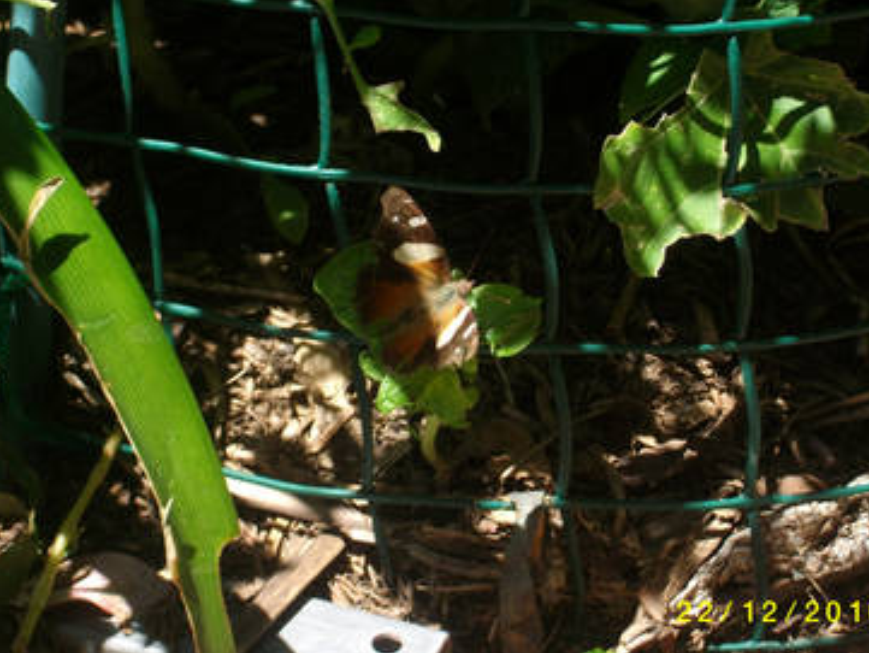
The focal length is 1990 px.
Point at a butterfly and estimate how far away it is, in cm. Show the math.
Location: (415, 292)
Opposite edges: (388, 189), (434, 367)
Size in the image = √((434 - 388)² + (367 - 189)²) = 184 px
Actual size ≈ 5.2 cm
Depth = focal length × actual size / size in the image = 1990 × 5.2 / 184 = 56.2 cm
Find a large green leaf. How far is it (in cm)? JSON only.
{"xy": [771, 150], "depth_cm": 55.0}
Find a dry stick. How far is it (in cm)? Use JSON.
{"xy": [63, 543], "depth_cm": 58.6}
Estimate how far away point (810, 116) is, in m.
0.546
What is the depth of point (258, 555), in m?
0.620
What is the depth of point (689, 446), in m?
0.628
